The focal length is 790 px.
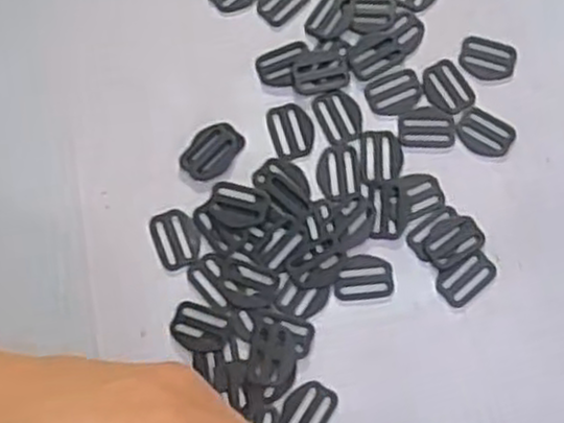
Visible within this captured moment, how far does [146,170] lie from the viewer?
0.450 meters

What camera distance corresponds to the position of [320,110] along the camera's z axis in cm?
45.5

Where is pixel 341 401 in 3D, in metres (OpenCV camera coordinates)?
(0.031, 0.100, 0.415)

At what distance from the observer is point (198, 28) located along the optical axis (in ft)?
1.539

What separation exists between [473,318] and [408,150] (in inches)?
3.94

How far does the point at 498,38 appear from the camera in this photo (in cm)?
45.3

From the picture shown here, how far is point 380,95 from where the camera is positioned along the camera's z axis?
1.488 feet

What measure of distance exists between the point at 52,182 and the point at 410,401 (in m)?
0.229

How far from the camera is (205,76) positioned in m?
0.462

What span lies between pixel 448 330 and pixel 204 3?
23.5cm

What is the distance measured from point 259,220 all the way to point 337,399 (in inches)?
4.12

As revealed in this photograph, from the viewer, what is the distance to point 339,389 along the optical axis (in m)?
0.417

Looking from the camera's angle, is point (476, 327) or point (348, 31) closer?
point (476, 327)

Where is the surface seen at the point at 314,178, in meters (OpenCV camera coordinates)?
(0.018, -0.019, 0.444)

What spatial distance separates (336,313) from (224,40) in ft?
0.567

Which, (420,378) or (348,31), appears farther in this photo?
(348,31)

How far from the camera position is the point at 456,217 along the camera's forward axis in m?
0.431

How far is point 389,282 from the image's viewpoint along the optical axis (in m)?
0.428

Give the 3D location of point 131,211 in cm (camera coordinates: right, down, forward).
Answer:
(-8.3, 0.0, 44.8)

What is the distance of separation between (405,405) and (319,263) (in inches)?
3.48
